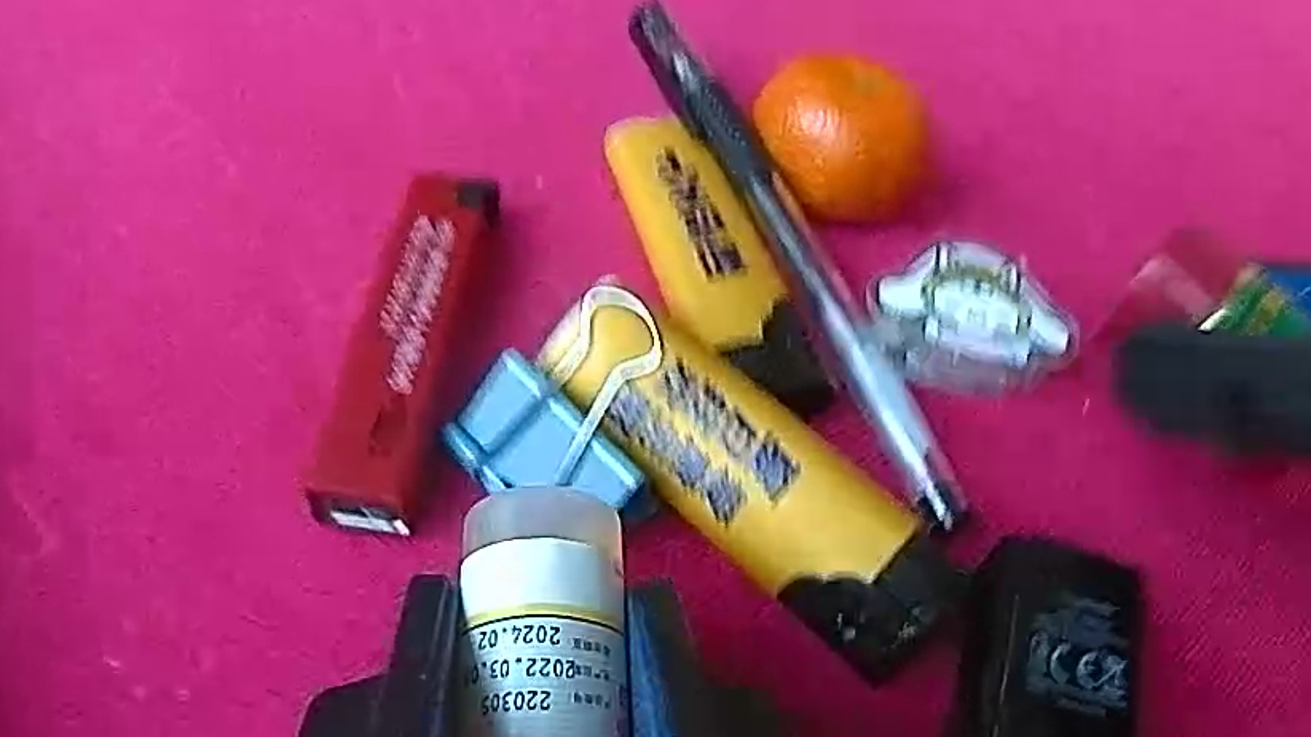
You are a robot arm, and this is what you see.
### When painting this scene from back to front, would the dropper bottle at column 544, row 659 be painted after the red lighter?
Yes.

### Would the dropper bottle at column 544, row 659 lead if the dropper bottle at column 544, row 659 and the red lighter got reeled in toward the camera together?
Yes.

### Which way should the wrist camera pan, right or left, to push the red lighter out of the image soonest?
Right.

